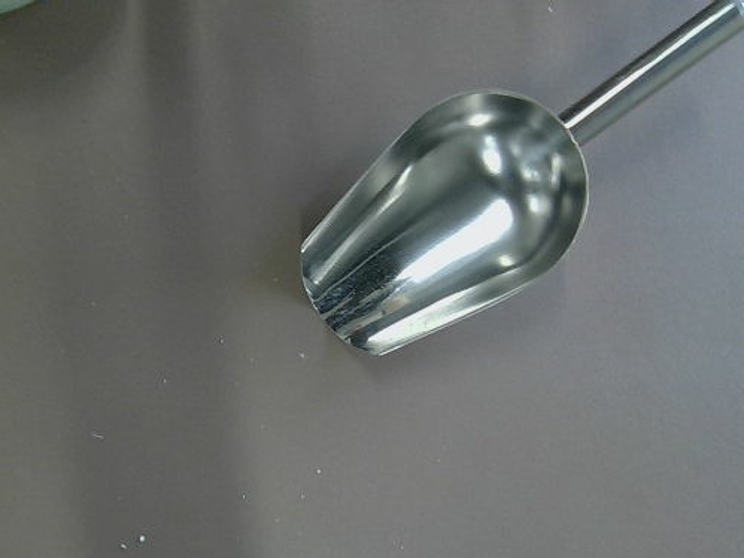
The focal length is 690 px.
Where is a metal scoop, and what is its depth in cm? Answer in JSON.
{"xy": [470, 208], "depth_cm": 34.2}
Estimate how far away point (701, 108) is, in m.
0.366
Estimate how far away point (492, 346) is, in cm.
37.1
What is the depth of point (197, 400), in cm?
37.2
